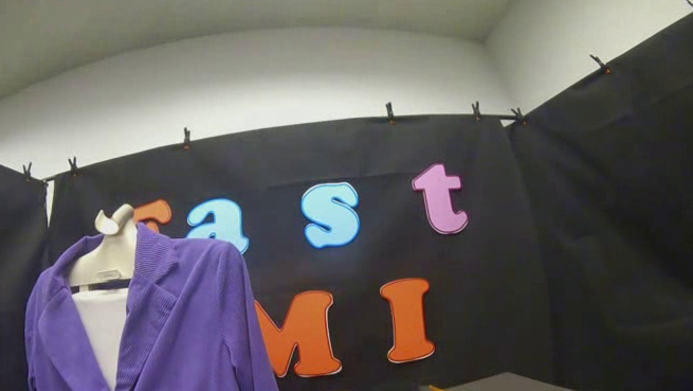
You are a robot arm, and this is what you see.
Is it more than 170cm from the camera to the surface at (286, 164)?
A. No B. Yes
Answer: A.
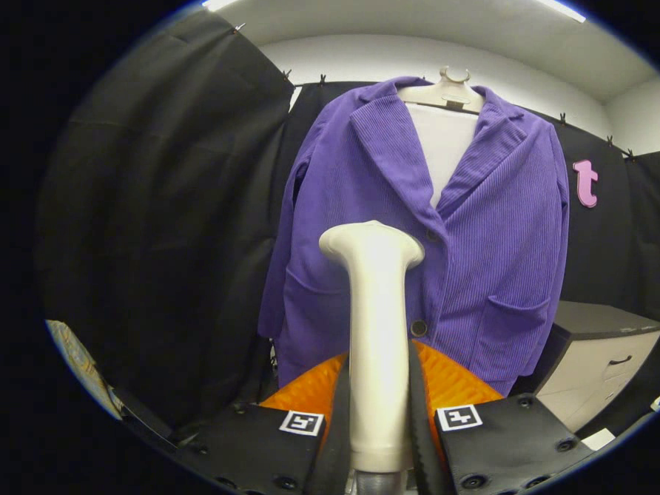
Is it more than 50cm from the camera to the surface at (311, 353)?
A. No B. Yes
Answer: A.
